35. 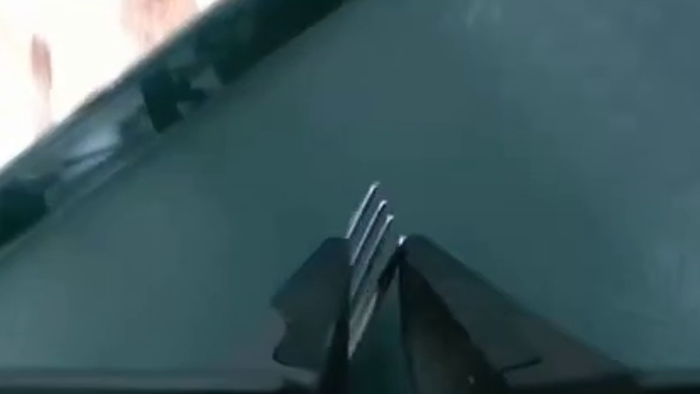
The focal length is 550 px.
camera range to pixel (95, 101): 0.208 metres
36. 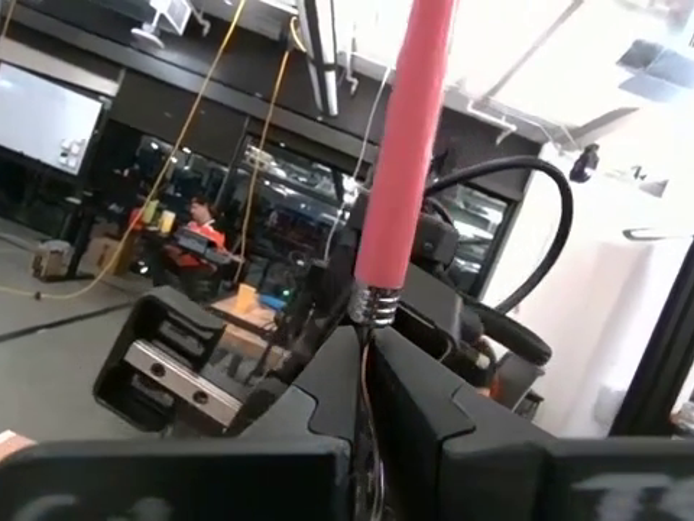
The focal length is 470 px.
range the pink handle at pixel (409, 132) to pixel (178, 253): 3.988 metres
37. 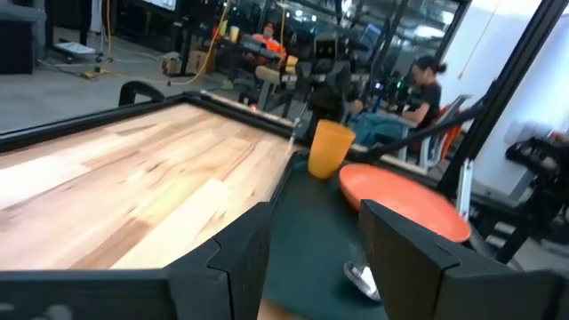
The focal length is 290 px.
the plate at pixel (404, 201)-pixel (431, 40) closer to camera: the plate at pixel (404, 201)
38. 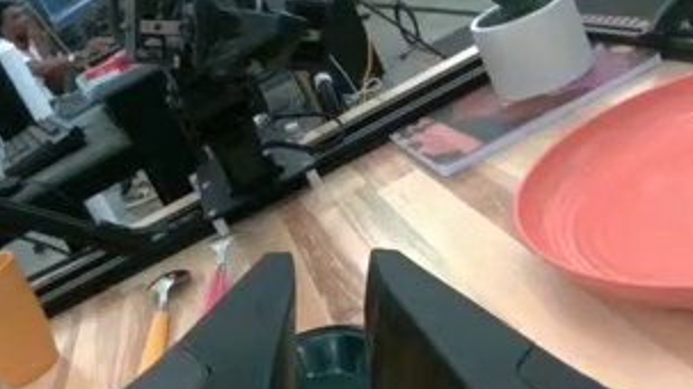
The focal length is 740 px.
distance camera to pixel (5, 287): 0.582 metres
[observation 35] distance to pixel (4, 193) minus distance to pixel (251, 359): 0.158 metres
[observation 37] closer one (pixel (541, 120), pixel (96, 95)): pixel (96, 95)
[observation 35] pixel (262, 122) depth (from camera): 0.190 metres
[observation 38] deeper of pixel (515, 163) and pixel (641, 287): pixel (515, 163)
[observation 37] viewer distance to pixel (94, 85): 2.996 metres
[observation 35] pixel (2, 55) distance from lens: 0.309 metres
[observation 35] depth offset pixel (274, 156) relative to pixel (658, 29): 0.041 metres
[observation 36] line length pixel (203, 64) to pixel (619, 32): 3.561 metres
